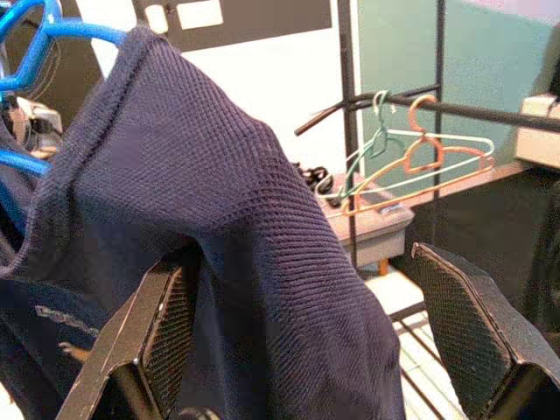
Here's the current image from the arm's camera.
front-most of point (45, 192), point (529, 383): point (529, 383)
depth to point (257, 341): 10.1 centimetres
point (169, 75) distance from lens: 9.1 centimetres
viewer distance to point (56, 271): 11.2 centimetres
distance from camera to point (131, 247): 9.7 centimetres
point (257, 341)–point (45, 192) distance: 7.2 centimetres
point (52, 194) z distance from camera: 9.9 centimetres
